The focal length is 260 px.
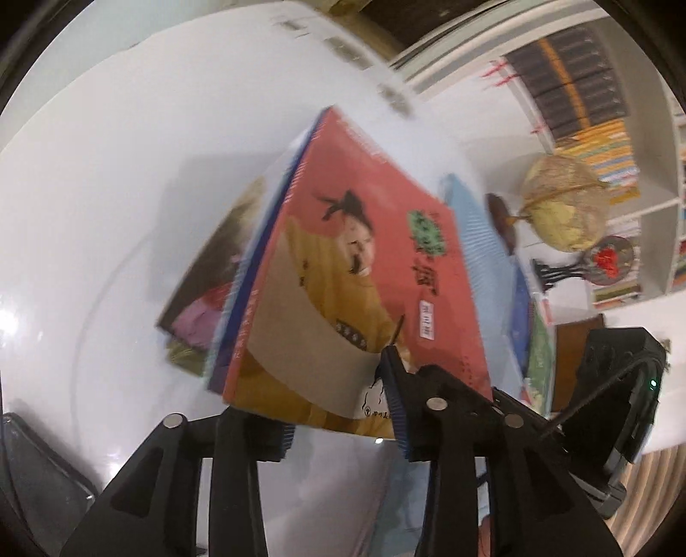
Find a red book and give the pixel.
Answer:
(343,266)

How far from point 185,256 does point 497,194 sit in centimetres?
60.9

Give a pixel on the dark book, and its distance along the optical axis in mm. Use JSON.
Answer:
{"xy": [206, 274], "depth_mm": 115}

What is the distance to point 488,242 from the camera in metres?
0.367

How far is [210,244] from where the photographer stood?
119mm

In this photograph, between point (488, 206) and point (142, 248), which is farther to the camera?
point (488, 206)

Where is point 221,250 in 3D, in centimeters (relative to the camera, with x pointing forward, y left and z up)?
(12.2, 6.0, 1.8)

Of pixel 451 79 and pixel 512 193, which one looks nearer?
pixel 451 79

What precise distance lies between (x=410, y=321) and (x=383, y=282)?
0.089 ft

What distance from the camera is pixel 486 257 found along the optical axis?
0.347 m

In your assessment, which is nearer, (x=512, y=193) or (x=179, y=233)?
(x=179, y=233)

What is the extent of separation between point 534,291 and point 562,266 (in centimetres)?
14.7

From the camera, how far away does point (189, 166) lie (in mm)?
135

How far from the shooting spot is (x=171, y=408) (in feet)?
0.346

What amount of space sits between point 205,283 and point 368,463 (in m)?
0.168

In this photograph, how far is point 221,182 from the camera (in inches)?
5.78

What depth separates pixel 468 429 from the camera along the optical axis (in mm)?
63

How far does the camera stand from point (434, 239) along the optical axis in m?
0.189

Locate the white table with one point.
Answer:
(86, 193)

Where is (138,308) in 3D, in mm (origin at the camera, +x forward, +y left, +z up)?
(107, 105, -12)
